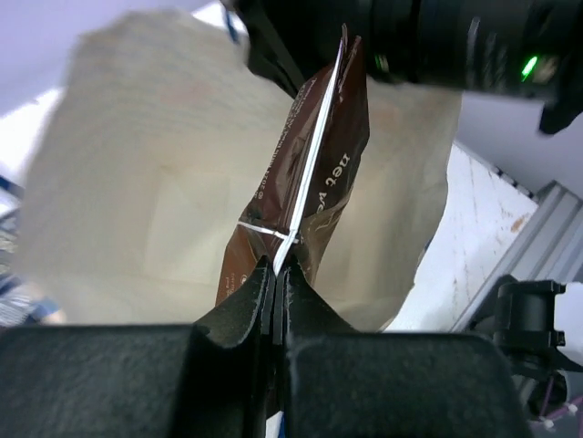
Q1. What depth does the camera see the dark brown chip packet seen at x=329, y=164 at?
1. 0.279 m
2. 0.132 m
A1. 2.

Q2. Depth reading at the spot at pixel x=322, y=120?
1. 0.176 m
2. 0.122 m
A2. 2.

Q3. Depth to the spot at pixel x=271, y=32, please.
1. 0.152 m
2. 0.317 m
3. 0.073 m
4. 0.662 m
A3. 1.

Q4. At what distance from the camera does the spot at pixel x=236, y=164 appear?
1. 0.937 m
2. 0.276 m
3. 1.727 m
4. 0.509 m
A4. 4.

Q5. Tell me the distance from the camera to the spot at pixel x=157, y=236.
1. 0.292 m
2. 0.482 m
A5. 2.

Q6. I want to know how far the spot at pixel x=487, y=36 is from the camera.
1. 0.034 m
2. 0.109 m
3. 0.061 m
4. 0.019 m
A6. 2.

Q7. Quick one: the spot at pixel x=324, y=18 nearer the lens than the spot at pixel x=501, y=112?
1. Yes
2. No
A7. 1.

